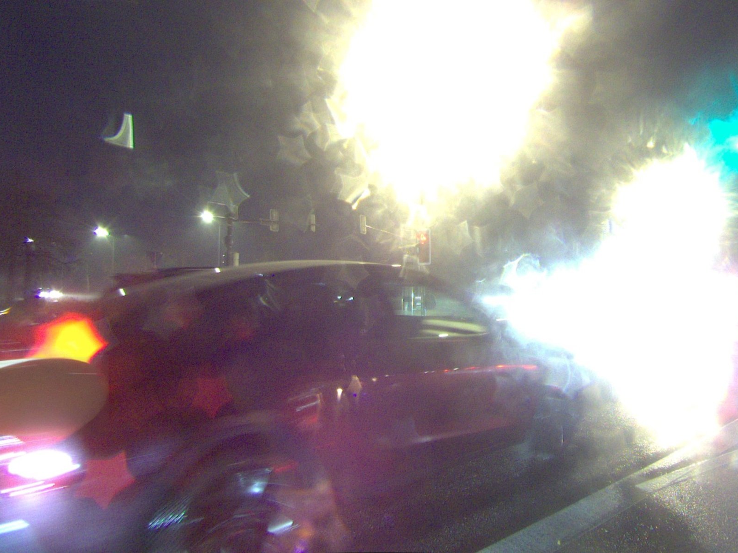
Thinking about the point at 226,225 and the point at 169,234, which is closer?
the point at 226,225

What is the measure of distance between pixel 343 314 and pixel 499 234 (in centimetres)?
4880

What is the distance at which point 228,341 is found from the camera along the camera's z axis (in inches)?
151

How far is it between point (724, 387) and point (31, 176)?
47.6 meters

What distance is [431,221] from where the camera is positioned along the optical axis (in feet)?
57.0

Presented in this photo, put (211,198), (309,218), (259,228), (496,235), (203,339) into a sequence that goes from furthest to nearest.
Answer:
(259,228)
(496,235)
(309,218)
(211,198)
(203,339)

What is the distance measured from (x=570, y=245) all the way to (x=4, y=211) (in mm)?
44243

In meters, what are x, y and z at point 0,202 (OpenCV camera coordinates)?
(-20.11, -3.85, 25.55)

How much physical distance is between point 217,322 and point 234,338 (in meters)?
1.62

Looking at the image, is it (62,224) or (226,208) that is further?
(62,224)

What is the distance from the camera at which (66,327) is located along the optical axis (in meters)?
2.00

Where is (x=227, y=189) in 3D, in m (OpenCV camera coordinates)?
(-8.13, -4.85, 26.49)

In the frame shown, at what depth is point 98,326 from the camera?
6.71 feet

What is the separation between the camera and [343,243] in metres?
54.2

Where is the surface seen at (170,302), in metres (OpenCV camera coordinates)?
(-0.96, 0.12, 2.25)

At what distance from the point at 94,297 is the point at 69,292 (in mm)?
164

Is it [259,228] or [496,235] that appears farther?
[259,228]

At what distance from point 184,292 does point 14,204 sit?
3223 centimetres

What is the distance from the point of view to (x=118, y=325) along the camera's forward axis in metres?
2.09

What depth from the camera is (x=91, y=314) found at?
6.82ft

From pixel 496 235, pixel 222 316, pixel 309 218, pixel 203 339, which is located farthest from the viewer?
pixel 496 235

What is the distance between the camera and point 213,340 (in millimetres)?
3646

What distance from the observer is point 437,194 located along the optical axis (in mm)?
17126
